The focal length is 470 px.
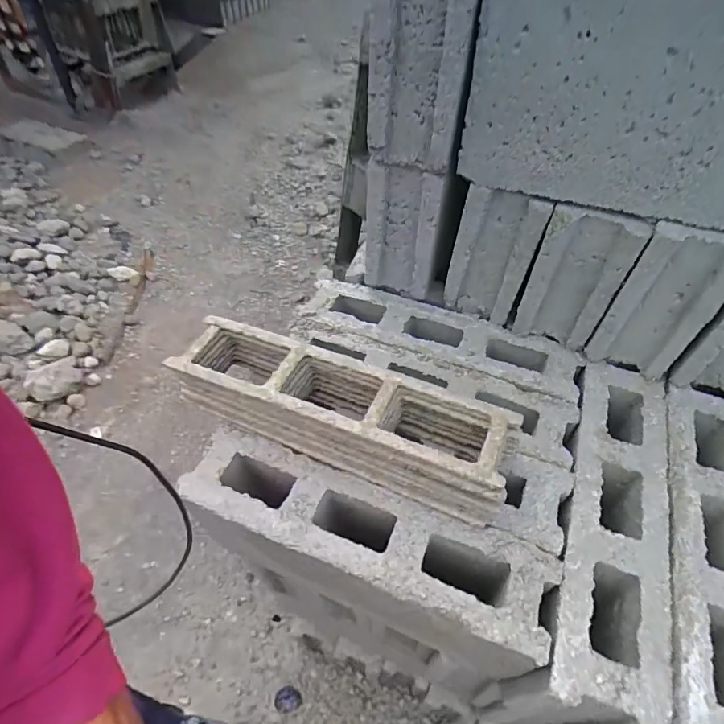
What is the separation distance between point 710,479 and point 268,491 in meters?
0.484

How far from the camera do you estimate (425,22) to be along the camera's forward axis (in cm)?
45.2

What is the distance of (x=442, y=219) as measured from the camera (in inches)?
23.08

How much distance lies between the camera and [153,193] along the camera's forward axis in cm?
228.8

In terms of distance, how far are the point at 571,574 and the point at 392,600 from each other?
0.175 metres

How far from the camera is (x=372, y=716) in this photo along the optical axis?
1033 millimetres

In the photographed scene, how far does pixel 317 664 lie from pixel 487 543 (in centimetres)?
86.6

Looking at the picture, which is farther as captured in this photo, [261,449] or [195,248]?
[195,248]

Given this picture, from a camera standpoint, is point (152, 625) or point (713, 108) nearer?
point (713, 108)

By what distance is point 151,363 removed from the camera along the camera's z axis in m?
1.709

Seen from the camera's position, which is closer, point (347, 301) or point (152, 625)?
point (347, 301)

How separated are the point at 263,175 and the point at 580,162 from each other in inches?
98.97

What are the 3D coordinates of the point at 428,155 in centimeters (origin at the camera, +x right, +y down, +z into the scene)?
(7.3, -22.8, 51.7)

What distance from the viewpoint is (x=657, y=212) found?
0.486m

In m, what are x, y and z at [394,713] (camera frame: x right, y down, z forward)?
(0.072, 0.780, 1.038)

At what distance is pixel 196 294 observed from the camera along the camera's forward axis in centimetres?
202.1

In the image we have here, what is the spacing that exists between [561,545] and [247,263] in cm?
196.1

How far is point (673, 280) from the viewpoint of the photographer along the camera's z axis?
0.509 metres

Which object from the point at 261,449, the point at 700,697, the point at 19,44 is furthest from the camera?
the point at 19,44

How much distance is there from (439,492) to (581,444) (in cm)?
19.6

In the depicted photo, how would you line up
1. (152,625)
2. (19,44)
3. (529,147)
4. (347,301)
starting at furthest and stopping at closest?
(19,44), (152,625), (347,301), (529,147)

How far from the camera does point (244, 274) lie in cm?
215.2

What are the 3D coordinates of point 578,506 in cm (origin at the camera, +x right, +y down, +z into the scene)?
(22.9, 15.2, 49.4)
